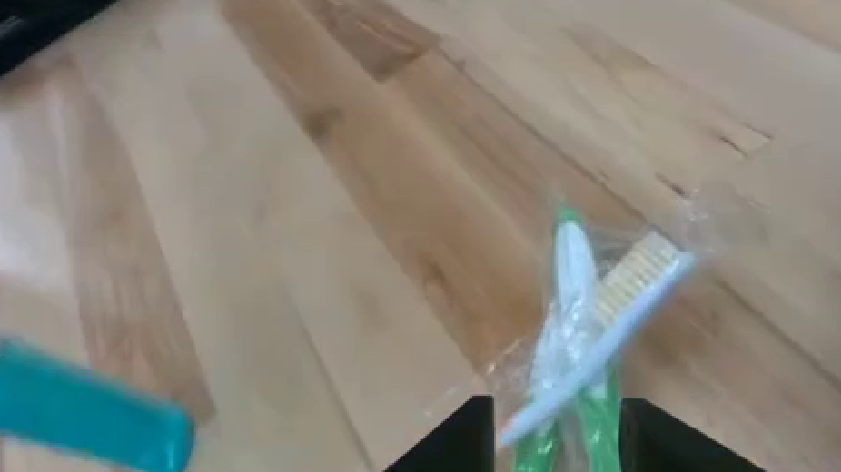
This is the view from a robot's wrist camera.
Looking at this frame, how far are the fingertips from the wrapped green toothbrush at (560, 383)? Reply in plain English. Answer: That's about 0.060 meters.
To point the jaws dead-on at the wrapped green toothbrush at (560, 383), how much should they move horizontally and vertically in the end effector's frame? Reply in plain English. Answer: It's 0.006 meters to the right and 0.021 meters down in the gripper's frame.
